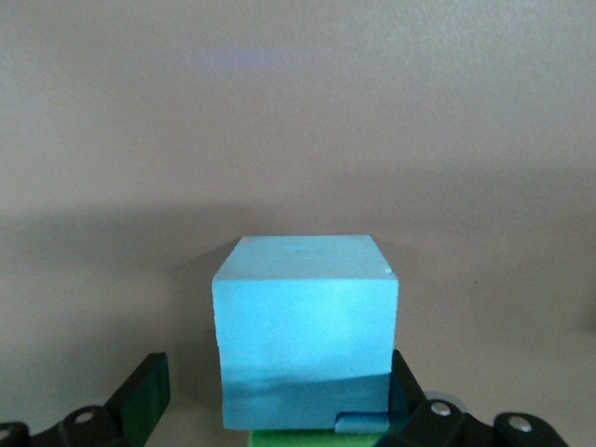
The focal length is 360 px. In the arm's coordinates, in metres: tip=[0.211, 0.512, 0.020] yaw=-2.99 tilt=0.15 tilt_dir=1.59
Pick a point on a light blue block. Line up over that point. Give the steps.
Light blue block: at (304, 304)
Spot straight below the gripper: (276, 356)
Offset right in the picture ≈ 0.013 m
Offset up in the picture ≈ 0.043 m
Picture right, in the arm's axes = (cos(yaw), sin(yaw)) = (cos(-2.99), sin(-2.99)) = (-0.989, -0.151)
Picture up, in the arm's axes = (-sin(yaw), cos(yaw)) = (0.151, -0.989)
Move = offset right × picture right + offset up × picture up = 0.013 × (-0.989, -0.151) + 0.043 × (0.151, -0.989) = (-0.006, -0.044) m
New position = tip + move = (0.211, 0.512) + (-0.006, -0.044) = (0.205, 0.468) m
Distance to move = √((-0.006)² + (-0.044)²) = 0.044 m
Lined up before the move (within 0.02 m)? 0.044 ≥ 0.02, so no
